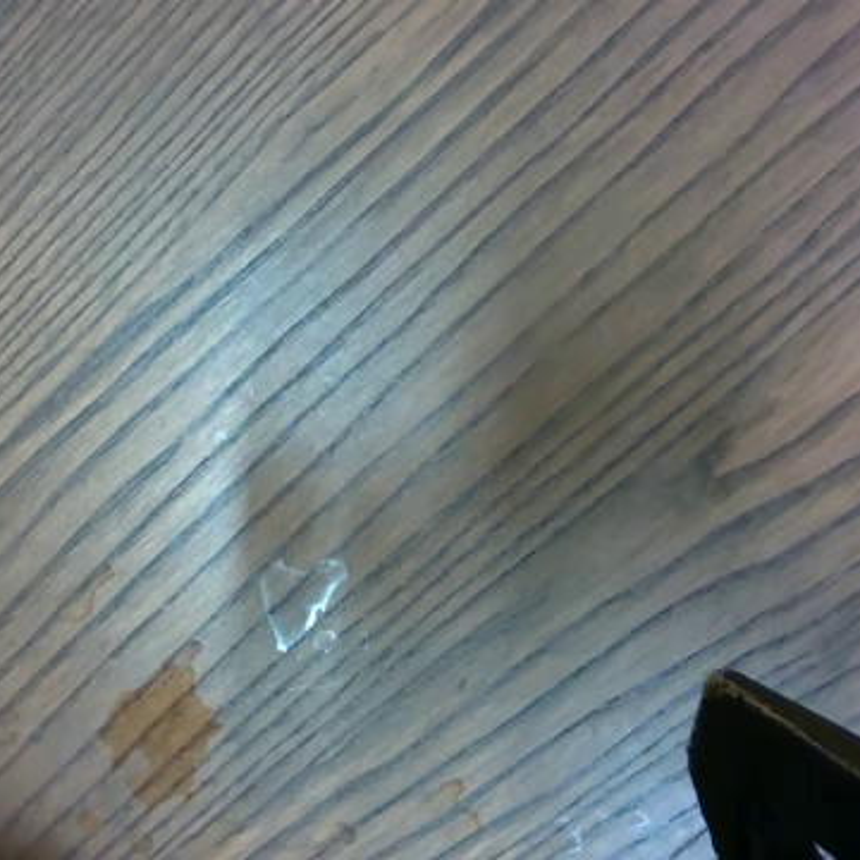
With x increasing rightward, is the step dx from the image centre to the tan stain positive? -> no
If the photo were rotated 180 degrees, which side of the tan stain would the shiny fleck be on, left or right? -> left
